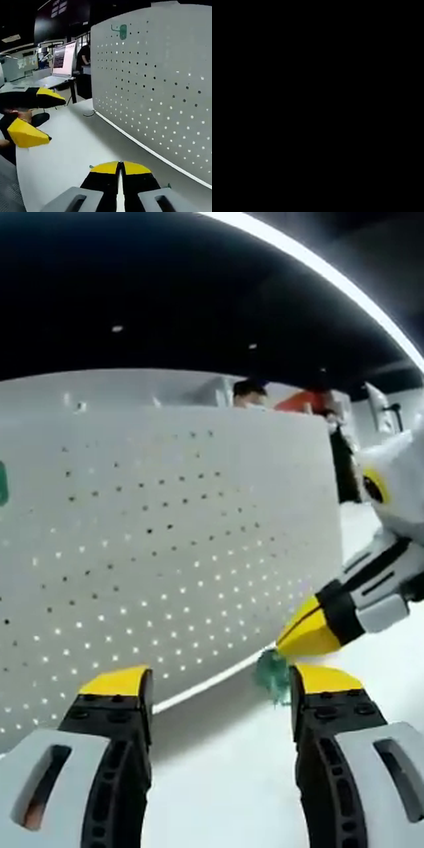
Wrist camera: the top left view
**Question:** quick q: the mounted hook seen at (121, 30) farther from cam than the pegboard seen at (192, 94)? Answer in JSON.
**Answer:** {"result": true}

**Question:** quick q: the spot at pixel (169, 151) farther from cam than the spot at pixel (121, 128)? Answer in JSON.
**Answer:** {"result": false}

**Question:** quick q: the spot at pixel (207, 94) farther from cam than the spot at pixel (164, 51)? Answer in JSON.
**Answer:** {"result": false}

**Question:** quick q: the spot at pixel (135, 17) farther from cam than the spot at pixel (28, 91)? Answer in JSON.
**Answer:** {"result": true}

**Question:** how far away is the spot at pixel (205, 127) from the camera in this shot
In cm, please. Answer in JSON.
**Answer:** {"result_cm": 14.7}

